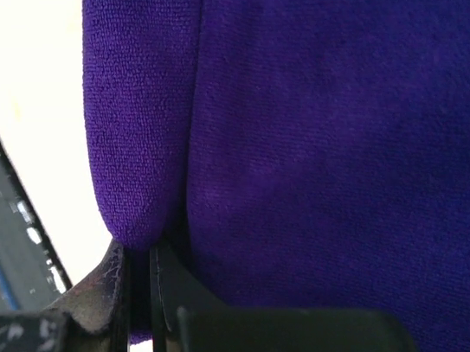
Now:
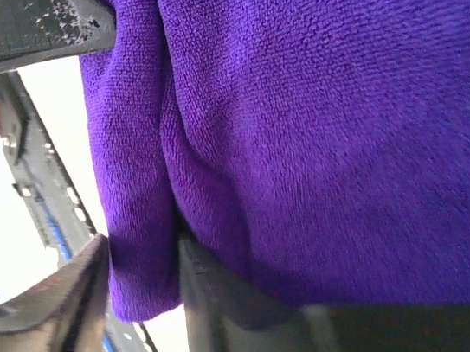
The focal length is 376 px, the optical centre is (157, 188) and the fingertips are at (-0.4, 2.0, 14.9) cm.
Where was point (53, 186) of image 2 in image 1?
out of view
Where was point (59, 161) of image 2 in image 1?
[8, 167]
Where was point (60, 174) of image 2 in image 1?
[7, 183]
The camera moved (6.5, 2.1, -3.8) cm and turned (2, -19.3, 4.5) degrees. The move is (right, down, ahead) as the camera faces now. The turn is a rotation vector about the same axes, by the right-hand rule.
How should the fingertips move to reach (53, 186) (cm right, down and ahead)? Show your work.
Same point in image 1: out of view, so can't triangulate
Depth by eye: about 31.5 cm
Right of the camera = (x - centre x) * depth / focal length = (53 - 157) * 31.5 / 376 = -8.7 cm
Down from the camera = (y - centre y) * depth / focal length = (186 - 188) * 31.5 / 376 = -0.2 cm
Offset = (right, down, depth) - fingertips = (-8.7, -0.2, 31.5) - (-0.4, 2.0, 14.9) = (-8.3, -2.2, 16.6) cm
Between the fingers? no
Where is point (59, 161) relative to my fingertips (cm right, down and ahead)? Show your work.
Same point in image 1: (8, 167)
Lens distortion: small
Corrected for the turn = (8, 167) rotated by (-2, 19.3, -4.5) degrees = (141, 187)
Parallax in x = 141 - 59 = 82 px
Pixels from centre = 141 - 157 = -16 px
Depth = (focal length * move right - pixels from centre * move ahead) / parallax = (376 * 6.5 - (-16) * (-3.8)) / 82 = (2444 - 60.8) / 82 = 2383.2 / 82 = 29.1 cm
Right of the camera = (x - centre x) * depth / focal length = (59 - 157) * 29.1 / 376 = -7.6 cm
Down from the camera = (y - centre y) * depth / focal length = (161 - 188) * 29.1 / 376 = -2.1 cm
Offset = (right, down, depth) - fingertips = (-7.6, -2.1, 29.1) - (-0.4, 2.0, 14.9) = (-7.2, -4.1, 14.2) cm
Between the fingers? no
